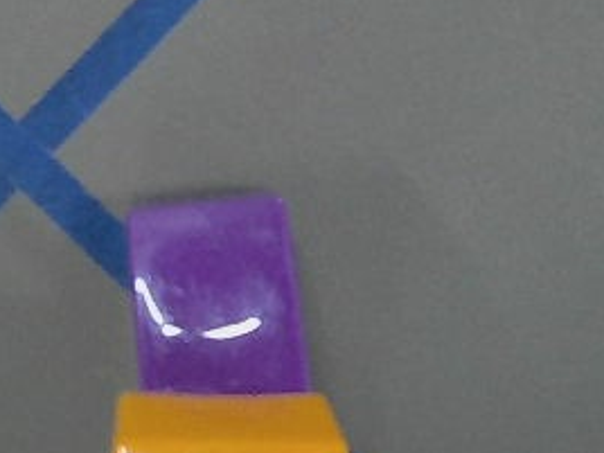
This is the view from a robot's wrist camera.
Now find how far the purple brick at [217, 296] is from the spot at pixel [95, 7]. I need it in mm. ~66 mm
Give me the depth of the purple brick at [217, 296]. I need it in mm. ~196 mm
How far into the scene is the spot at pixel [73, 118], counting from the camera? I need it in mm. ~214 mm
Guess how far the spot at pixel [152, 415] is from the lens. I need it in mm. ~154 mm
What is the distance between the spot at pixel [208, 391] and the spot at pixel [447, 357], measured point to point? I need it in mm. ~58 mm
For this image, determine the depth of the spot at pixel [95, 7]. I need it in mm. ~212 mm
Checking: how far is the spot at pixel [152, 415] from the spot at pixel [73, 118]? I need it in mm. ~82 mm
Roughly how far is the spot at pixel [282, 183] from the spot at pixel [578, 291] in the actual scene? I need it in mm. ~65 mm
